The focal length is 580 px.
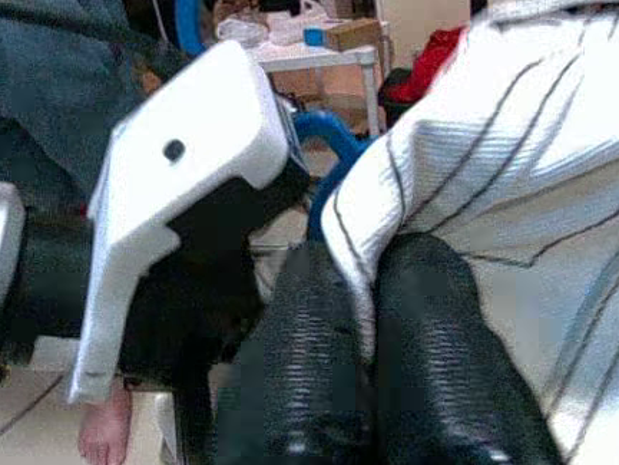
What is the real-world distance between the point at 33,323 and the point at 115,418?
87.7 cm

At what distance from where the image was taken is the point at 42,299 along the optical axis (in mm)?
168

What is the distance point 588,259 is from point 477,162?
32 millimetres

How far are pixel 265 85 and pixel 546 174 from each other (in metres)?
0.065

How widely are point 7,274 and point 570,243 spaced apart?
14.7 cm

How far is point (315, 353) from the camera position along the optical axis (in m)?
0.065

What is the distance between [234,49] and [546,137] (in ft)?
0.248

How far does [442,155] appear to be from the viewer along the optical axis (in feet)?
0.288

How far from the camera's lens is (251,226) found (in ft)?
0.424

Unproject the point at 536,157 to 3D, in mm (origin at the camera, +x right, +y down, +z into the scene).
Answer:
(35, -12, 89)

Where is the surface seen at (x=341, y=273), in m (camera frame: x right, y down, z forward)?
(0.004, 0.005, 0.078)

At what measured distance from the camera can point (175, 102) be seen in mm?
140

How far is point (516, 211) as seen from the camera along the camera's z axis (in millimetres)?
97

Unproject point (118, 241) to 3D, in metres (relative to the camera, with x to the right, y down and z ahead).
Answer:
(-0.045, 0.002, 0.136)

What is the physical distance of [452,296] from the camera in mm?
71

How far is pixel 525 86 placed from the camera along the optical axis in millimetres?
89

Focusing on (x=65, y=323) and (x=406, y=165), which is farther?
(x=65, y=323)

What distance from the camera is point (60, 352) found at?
0.174 meters

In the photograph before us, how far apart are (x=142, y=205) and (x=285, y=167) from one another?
0.119 ft

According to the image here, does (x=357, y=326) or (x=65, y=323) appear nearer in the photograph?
(x=357, y=326)
